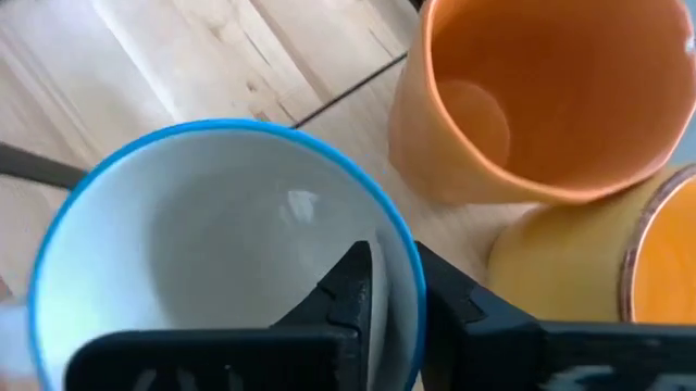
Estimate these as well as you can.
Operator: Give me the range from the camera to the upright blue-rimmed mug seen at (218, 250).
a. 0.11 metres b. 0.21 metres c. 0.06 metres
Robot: a
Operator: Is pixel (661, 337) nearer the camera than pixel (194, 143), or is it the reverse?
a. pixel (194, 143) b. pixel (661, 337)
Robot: b
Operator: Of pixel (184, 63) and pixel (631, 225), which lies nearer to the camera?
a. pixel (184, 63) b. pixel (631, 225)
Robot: b
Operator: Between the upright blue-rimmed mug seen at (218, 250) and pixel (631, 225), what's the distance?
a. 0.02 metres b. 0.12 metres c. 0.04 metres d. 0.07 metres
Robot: b
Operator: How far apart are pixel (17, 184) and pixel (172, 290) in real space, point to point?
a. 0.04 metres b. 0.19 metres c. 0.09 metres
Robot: b
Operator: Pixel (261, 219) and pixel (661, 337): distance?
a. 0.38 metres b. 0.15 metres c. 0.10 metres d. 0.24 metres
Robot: c
